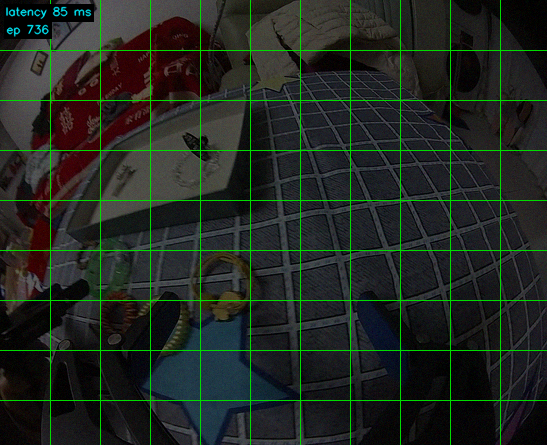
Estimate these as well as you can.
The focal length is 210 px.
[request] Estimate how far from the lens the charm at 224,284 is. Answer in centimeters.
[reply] Approx. 15.7 centimetres
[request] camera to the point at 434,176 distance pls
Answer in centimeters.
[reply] Approx. 16.3 centimetres
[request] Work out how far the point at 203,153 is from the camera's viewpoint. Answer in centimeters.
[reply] Approx. 23.4 centimetres
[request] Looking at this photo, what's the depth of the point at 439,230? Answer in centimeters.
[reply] Approx. 13.5 centimetres
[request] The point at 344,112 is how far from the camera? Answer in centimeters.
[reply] Approx. 24.6 centimetres
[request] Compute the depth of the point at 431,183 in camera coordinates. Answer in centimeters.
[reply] Approx. 15.9 centimetres
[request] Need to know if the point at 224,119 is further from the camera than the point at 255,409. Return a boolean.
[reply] True
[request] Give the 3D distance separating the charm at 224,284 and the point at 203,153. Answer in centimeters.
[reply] Approx. 16.3 centimetres
